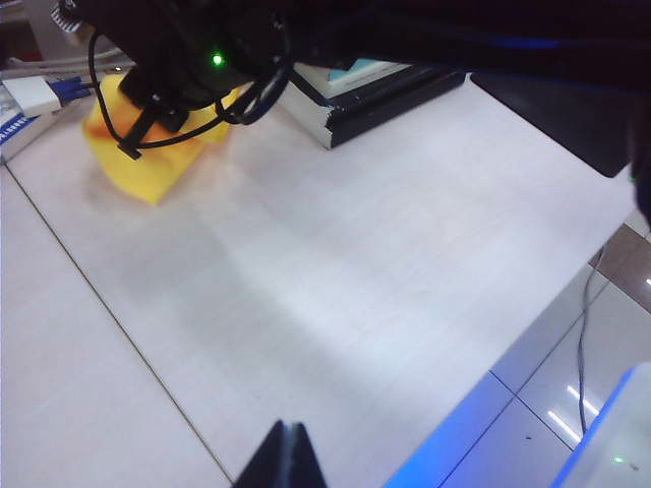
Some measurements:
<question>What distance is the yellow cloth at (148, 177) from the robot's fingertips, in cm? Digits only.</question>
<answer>45.0</answer>
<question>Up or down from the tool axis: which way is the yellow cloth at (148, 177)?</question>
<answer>down</answer>
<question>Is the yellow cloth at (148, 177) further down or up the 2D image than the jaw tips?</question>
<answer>up</answer>
